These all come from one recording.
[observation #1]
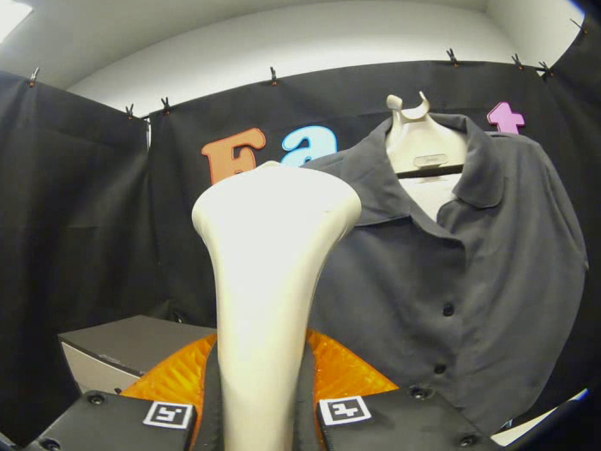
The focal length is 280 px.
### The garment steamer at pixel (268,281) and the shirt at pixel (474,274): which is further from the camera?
I think the shirt.

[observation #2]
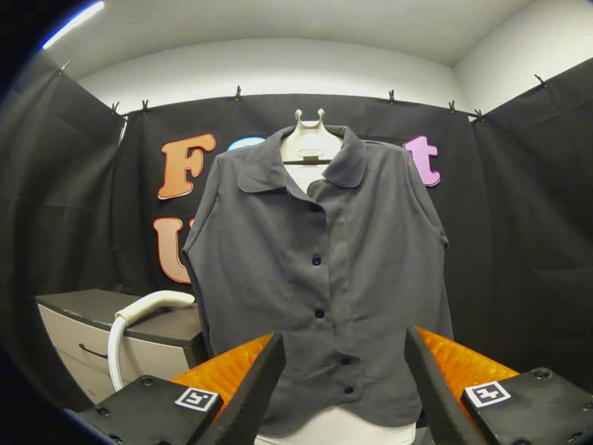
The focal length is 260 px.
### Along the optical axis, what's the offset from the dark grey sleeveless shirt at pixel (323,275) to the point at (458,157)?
Roughly 649mm.

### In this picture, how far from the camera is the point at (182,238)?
Its depth is about 1046mm.

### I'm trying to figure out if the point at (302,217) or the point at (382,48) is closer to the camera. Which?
The closer one is the point at (302,217).

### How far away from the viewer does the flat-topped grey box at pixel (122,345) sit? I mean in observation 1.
It's 478mm away.

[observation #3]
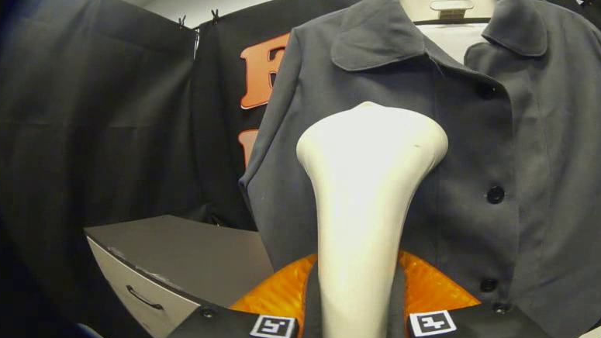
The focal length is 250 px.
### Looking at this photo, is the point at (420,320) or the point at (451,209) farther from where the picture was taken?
The point at (451,209), by depth.

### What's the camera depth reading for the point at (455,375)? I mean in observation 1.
266mm, roughly.

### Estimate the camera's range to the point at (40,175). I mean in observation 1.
I'd estimate 601mm.

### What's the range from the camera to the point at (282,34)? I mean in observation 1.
Estimated at 1684mm.

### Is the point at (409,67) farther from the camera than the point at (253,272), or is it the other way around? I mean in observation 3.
The more distant is the point at (253,272).

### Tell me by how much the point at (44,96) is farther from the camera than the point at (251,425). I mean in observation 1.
That's about 508mm.

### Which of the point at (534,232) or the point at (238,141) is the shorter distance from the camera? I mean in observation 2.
That would be the point at (534,232).

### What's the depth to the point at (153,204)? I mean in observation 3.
Estimated at 895mm.

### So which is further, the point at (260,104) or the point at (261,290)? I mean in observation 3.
The point at (260,104) is further.

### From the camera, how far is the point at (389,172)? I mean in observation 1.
I'd say 334mm.

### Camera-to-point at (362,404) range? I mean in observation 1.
Estimated at 67mm.

